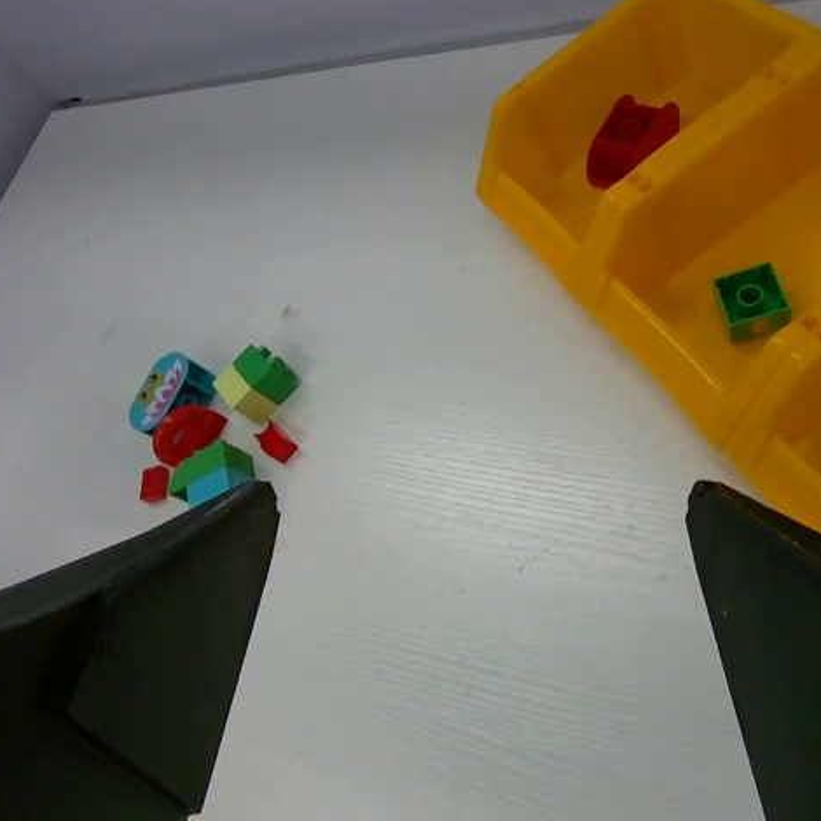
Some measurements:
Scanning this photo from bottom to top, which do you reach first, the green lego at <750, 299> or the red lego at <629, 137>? the green lego
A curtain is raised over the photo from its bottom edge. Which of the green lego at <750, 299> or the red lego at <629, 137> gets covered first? the green lego
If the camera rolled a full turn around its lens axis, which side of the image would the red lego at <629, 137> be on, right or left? right
